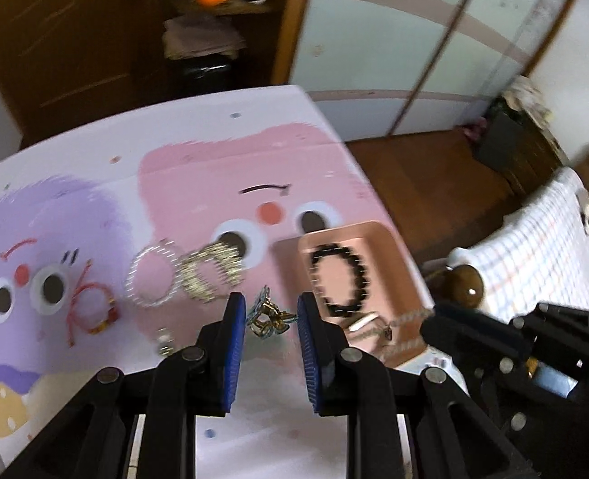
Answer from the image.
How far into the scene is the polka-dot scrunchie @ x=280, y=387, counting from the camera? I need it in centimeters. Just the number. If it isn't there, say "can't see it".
can't see it
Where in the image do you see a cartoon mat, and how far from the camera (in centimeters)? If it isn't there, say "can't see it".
x=187, y=178, 36.4 centimeters
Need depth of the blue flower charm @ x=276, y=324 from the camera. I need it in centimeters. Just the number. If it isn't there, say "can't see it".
can't see it
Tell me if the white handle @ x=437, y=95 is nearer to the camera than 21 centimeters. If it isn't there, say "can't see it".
can't see it
